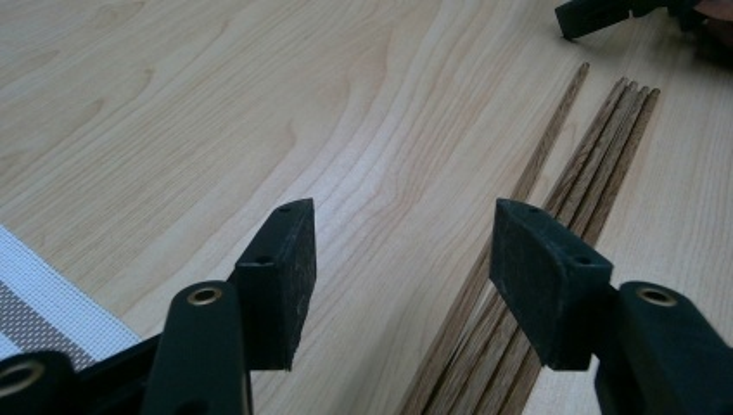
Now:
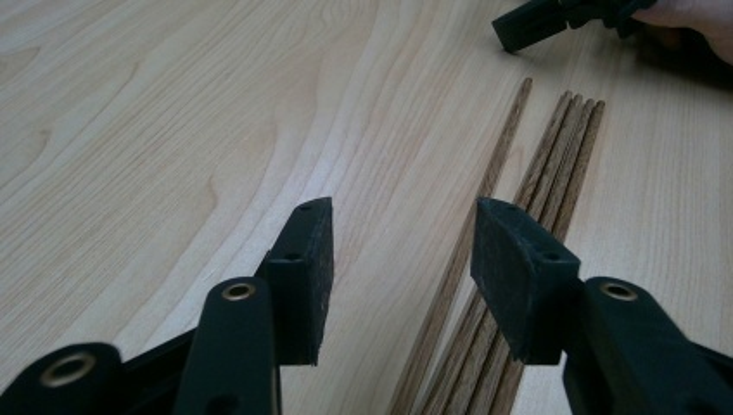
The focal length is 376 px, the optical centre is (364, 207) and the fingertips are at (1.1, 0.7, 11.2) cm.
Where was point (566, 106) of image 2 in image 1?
[621, 90]
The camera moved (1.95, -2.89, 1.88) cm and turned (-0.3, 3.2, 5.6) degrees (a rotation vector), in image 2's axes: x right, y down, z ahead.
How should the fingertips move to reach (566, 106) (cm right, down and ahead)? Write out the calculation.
Match in image 1: (621, 90)
Lens distortion: small
Without the rotation = (621, 90) rotated by (0.3, -3.2, -5.6) degrees = (580, 69)
Shift in y = 69 − 106 = -37 px
Pixels from centre = 69 − 207 = -138 px
Depth = (focal length × move down − pixels from centre × move ahead) ÷ shift = (376 × (-2.89) − (-138) × 1.88) ÷ (-37) = (-1086.64 − (-259.44)) ÷ (-37) = -827.2 ÷ (-37) = 22.4 cm
Right of the camera = (x − centre x) × depth ÷ focal length = (566 − 364) × 22.4 ÷ 376 = 12.0 cm
Down from the camera = (y − centre y) × depth ÷ focal length = (106 − 207) × 22.4 ÷ 376 = -6.0 cm
Offset = (right, down, depth) − fingertips = (12.0, -6.0, 22.4) − (1.1, 0.7, 11.2) = (10.9, -6.7, 11.2) cm
Between the fingers? no
